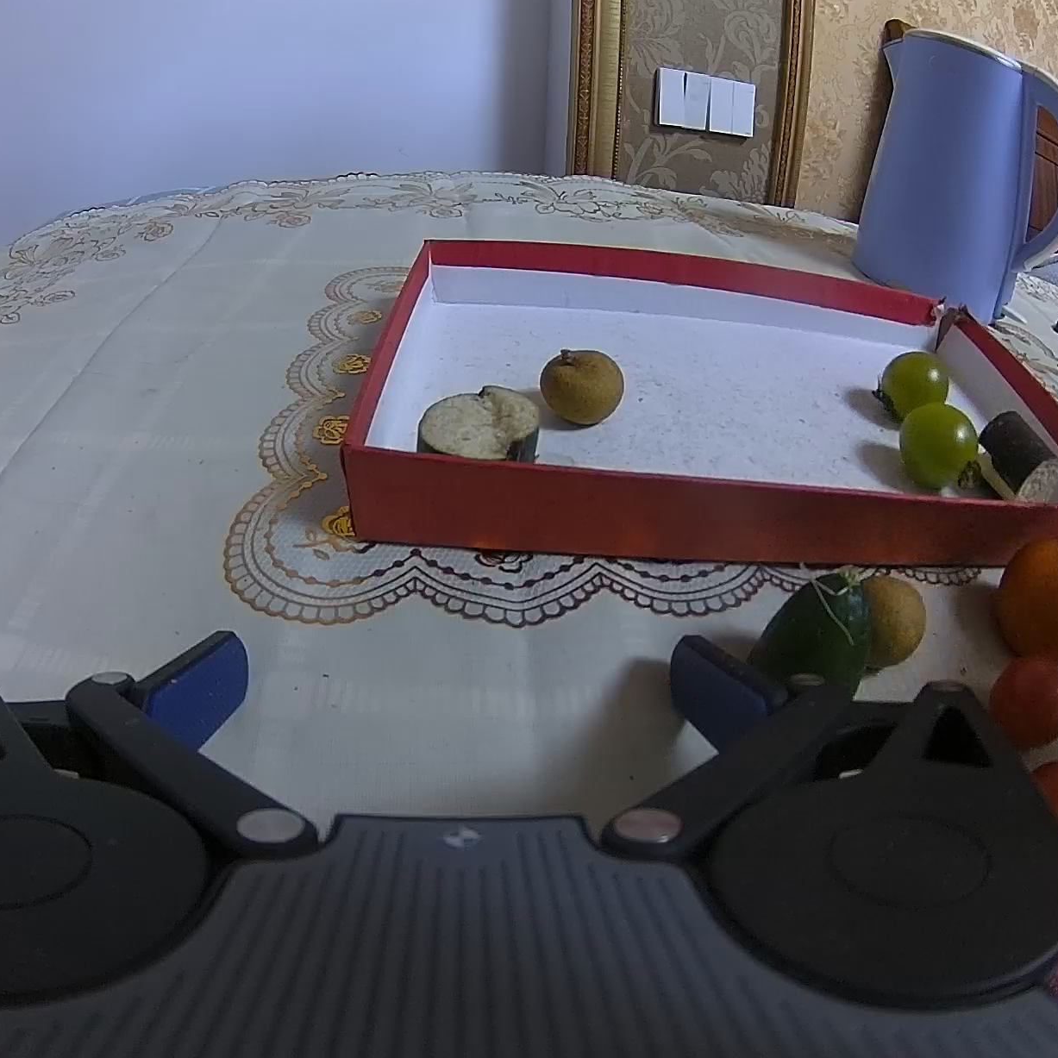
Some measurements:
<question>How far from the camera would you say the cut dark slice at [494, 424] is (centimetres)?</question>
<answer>about 17.3 cm</answer>
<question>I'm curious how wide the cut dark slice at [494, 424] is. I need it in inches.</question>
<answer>about 1.2 in</answer>
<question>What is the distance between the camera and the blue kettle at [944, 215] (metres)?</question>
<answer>about 0.350 m</answer>
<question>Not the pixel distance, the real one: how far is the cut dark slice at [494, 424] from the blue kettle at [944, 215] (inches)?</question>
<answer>about 17.2 in</answer>
